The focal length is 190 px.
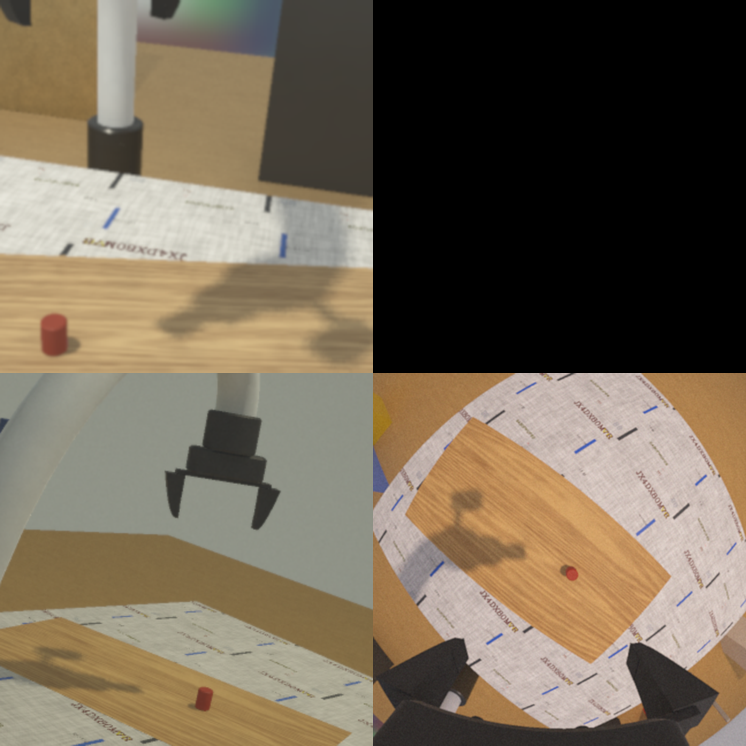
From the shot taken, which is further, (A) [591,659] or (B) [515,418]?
(A) [591,659]

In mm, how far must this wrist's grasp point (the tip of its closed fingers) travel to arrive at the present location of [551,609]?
283

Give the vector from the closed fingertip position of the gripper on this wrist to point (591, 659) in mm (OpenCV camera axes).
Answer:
(86, 174, 302)

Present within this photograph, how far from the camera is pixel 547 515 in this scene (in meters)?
0.362

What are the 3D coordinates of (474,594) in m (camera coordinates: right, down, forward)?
(-0.181, 0.076, 0.384)

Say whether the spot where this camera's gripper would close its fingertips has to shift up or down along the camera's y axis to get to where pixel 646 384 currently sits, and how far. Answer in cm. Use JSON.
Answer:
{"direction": "up", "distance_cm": 49.9}

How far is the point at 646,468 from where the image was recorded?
35.0cm

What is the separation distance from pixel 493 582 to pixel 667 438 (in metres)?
0.502

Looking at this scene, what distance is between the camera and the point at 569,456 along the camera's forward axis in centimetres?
34.5

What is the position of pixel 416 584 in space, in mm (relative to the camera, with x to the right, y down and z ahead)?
(-342, 61, 378)

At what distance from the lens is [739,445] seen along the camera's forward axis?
102.0 cm

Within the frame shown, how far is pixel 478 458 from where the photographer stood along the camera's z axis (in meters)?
0.339

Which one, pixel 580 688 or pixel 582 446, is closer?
pixel 582 446

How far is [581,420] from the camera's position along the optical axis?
33.2 centimetres

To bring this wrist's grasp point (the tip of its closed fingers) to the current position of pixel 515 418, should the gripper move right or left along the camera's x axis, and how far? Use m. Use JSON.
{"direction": "left", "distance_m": 0.082}

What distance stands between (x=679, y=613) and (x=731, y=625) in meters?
0.259

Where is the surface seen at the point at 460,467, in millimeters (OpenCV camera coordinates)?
(-207, -194, 341)

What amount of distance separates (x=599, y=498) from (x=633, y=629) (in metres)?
0.297

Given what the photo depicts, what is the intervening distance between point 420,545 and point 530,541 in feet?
0.851

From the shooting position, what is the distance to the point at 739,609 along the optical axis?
0.411 meters

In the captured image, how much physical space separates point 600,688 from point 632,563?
13.29 inches

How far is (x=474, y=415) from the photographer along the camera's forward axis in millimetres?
322

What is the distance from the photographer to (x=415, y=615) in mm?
1195

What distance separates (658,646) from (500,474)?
21.10 inches
